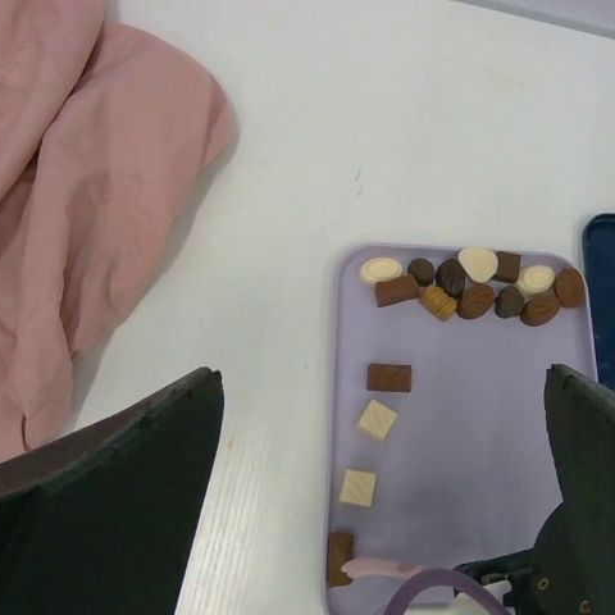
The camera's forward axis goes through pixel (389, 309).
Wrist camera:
Tell me where the brown bar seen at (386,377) is, measured from the fingertips: x, y, z in m, camera axes x forward, y left, z up. Answer: (0.290, 0.001, -0.035)
Could you work out the 3D offset from the gripper's fingertips to the cream square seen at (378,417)? Three numbers please, in m, along the camera axes: x forward, y left, z up. Answer: (0.277, 0.007, -0.064)
